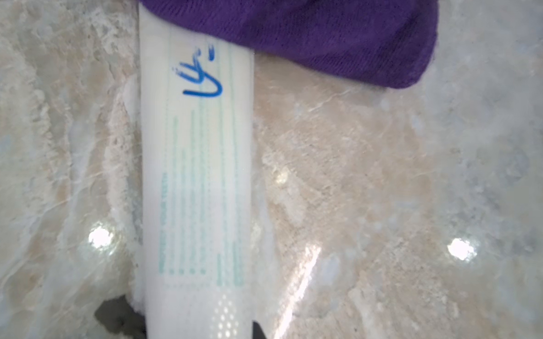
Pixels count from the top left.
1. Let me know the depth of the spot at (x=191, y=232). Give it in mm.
Around 84 mm.
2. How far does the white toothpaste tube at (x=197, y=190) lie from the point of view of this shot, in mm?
Estimated at 89 mm.
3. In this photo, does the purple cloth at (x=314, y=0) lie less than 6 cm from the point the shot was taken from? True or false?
false
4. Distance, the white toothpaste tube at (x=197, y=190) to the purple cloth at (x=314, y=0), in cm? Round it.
Around 8 cm.
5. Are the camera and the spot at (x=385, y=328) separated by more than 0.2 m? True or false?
false
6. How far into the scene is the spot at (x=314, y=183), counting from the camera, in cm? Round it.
The spot at (x=314, y=183) sits about 13 cm away.
